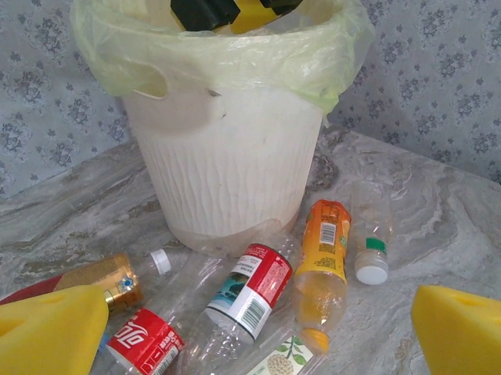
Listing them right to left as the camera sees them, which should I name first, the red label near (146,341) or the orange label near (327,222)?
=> The orange label
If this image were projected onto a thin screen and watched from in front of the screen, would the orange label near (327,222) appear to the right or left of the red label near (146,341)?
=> Right
